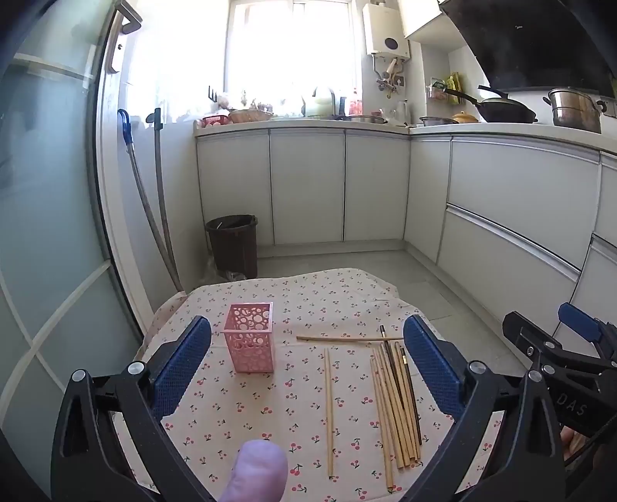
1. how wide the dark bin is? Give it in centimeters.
21.7
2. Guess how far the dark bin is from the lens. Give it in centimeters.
101.8
